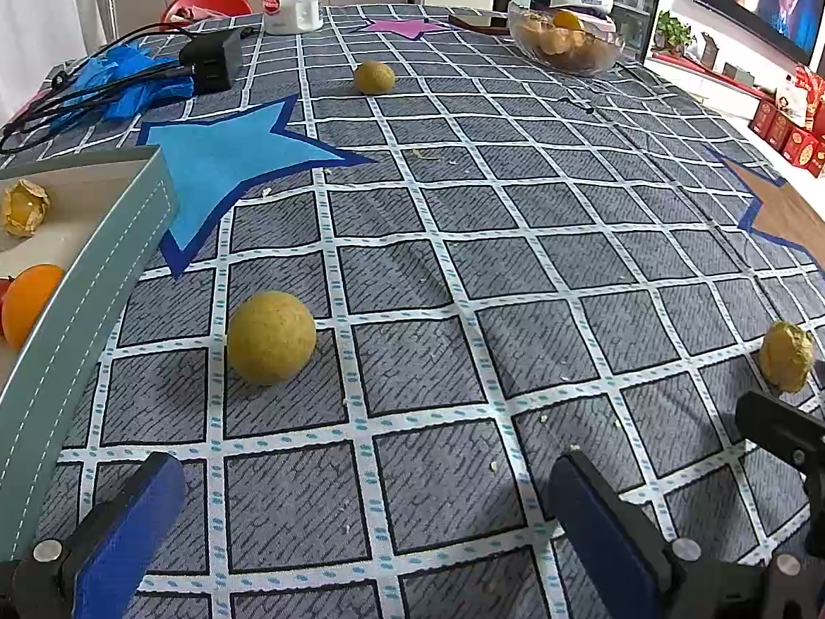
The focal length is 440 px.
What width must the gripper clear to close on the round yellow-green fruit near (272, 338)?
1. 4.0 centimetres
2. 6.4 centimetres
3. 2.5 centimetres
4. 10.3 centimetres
3.
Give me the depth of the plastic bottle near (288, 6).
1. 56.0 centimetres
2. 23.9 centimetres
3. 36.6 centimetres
3.
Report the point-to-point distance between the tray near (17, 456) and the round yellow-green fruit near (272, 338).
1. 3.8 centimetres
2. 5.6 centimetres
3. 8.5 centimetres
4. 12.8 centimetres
3.
